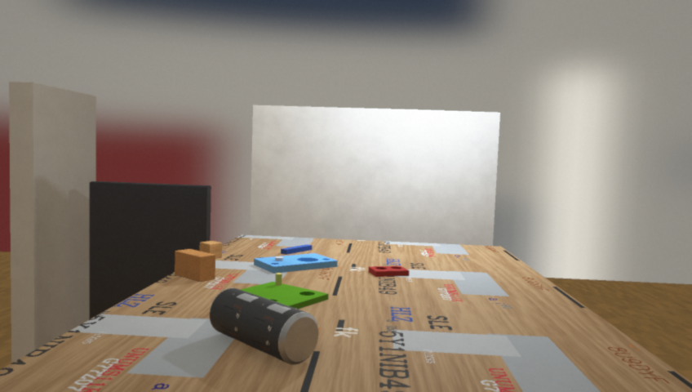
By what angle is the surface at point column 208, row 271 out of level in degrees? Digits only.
90
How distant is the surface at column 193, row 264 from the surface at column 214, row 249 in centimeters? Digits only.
18.4
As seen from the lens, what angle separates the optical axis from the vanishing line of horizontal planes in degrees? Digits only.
4
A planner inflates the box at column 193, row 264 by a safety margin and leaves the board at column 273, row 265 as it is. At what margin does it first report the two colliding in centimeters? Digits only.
10.8
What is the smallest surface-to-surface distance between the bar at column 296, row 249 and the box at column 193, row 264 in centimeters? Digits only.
24.9
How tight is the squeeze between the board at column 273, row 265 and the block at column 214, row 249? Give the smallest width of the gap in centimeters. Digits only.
9.5
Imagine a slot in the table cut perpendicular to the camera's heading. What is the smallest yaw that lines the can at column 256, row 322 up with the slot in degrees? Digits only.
44
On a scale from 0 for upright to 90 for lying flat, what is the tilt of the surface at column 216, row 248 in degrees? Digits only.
0
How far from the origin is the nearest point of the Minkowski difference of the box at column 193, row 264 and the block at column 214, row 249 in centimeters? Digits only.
11.8
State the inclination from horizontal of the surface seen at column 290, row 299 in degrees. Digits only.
0
